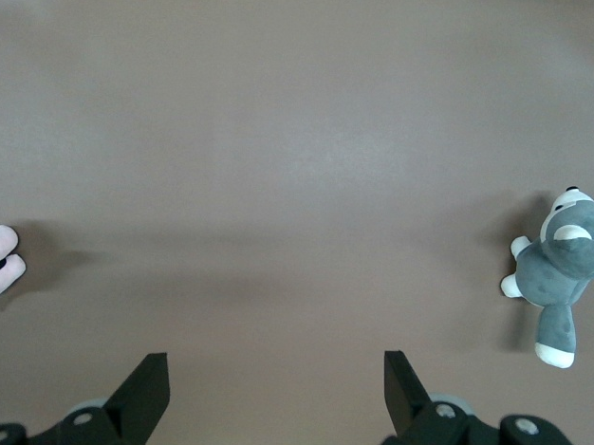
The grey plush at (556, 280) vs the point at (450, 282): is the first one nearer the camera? Yep
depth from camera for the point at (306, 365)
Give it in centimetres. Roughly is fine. Maybe 66 centimetres.
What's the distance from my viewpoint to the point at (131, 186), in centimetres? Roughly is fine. The point at (131, 186) sits about 62 centimetres away.
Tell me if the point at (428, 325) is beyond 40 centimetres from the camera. Yep
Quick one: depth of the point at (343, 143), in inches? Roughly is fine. It's roughly 25 inches from the lens.
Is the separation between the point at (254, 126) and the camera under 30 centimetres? Nope
